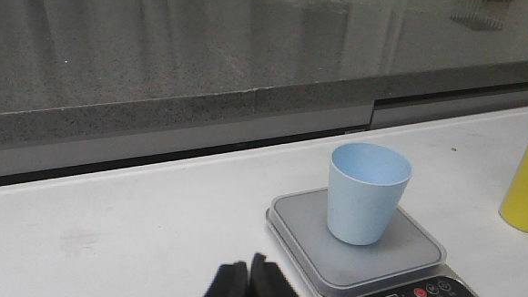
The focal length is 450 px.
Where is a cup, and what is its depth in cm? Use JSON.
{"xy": [369, 173], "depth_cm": 45.9}
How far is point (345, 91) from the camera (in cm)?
66.7
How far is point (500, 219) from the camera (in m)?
0.561
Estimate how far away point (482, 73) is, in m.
0.753
